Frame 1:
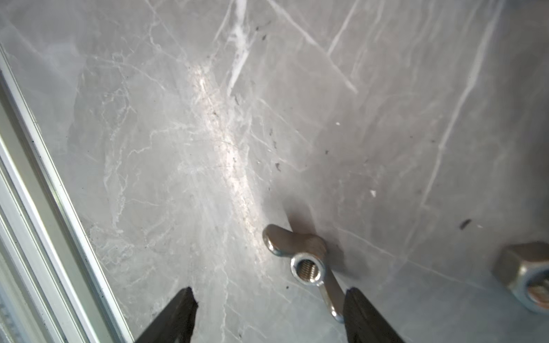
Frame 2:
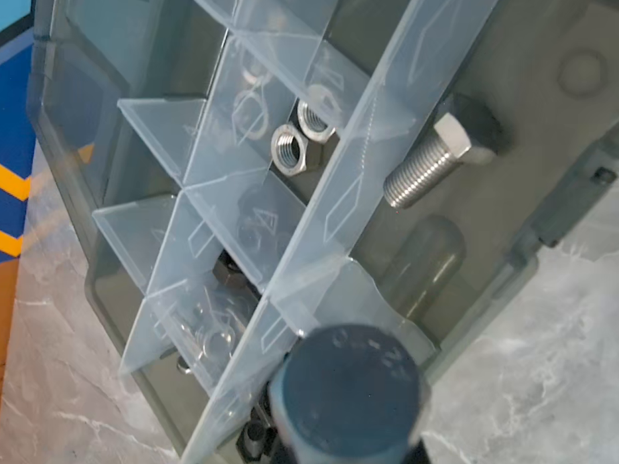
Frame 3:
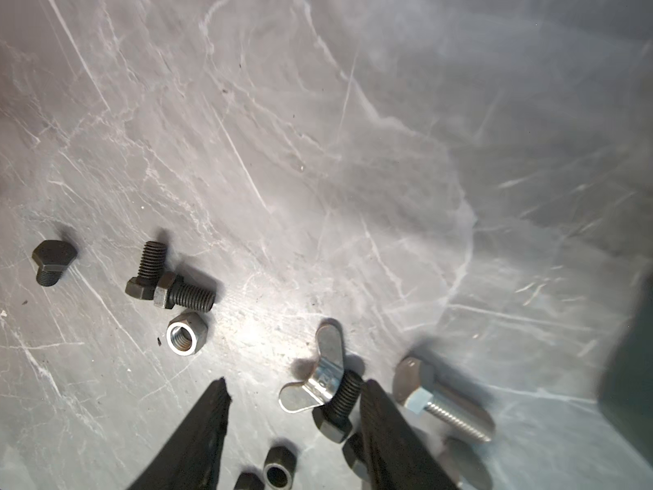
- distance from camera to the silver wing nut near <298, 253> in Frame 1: 0.115 metres
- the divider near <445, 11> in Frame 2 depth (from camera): 0.129 metres
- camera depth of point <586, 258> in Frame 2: 0.156 metres
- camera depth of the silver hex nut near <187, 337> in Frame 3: 0.177 metres
